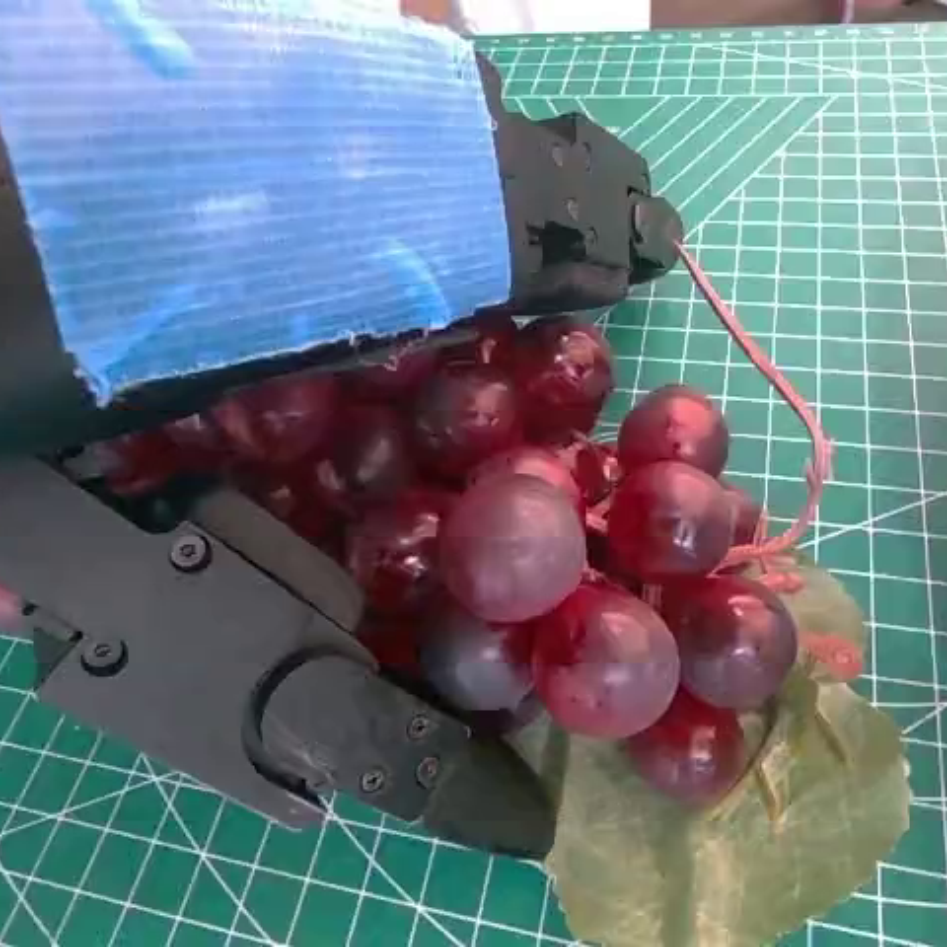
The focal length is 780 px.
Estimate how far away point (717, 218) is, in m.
0.202
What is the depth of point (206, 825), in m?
0.127
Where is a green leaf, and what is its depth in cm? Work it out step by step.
Pixel: (652, 873)
Endpoints: (551, 852), (906, 785)
Size in pixels = √((906 - 551)² + (852 - 785)²) = 361 px
Real size ≈ 5.0 cm
Depth = focal length × real size / size in pixels = 780 × 5.0 / 361 = 10.8 cm
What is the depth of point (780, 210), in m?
0.201
